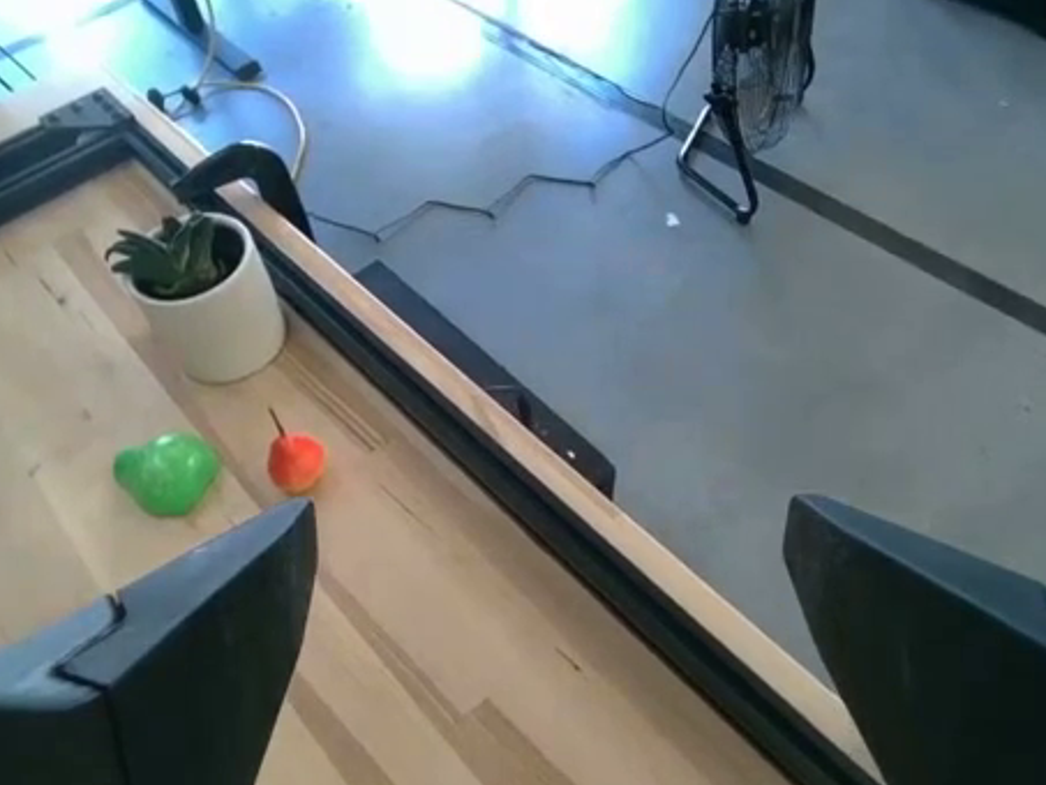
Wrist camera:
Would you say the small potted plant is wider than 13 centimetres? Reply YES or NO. NO
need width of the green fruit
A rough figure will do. 5 centimetres
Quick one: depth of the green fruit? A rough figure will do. 41 centimetres
